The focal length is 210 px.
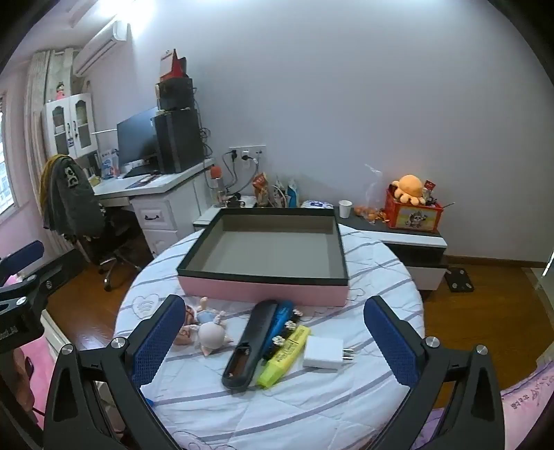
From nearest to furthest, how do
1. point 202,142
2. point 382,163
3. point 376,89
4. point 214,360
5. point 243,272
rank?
point 214,360
point 243,272
point 376,89
point 382,163
point 202,142

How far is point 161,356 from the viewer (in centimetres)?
7.5

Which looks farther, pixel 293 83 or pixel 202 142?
pixel 202 142

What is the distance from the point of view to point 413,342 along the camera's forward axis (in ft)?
0.208

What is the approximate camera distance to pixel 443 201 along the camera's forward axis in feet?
3.520

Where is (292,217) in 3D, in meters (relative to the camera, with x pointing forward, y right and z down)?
(0.506, 0.045, -0.047)

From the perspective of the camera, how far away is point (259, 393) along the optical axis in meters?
0.208

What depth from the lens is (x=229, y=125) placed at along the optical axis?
121.6 centimetres

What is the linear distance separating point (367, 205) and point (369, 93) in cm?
67.8

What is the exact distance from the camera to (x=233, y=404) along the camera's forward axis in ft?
0.636

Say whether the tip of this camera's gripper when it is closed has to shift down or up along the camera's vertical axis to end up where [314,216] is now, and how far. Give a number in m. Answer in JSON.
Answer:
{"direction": "up", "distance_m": 0.084}

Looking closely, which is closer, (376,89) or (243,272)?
(243,272)

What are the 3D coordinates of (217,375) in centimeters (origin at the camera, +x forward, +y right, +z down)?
(23.1, -7.3, 18.0)

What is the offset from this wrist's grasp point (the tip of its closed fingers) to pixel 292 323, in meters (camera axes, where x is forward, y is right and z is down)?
(0.151, 0.025, 0.083)

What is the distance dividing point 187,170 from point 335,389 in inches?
48.20

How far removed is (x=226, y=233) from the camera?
0.525 meters

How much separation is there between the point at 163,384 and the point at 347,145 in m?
1.290

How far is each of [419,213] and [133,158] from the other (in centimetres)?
196.7

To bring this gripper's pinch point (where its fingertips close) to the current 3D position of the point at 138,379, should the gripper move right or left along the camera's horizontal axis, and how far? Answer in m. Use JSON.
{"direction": "left", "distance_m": 0.052}

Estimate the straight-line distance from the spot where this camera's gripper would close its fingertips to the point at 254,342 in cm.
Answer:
16.0

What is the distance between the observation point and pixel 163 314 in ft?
0.278

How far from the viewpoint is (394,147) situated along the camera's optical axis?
1022 mm

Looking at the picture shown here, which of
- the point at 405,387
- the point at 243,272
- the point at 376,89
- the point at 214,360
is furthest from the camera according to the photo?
the point at 376,89

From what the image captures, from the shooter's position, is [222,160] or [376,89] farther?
[222,160]

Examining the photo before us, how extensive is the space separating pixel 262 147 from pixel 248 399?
4.232ft

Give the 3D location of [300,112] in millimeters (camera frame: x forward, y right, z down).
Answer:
(1073, 156, -718)

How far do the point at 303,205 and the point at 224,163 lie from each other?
600 mm
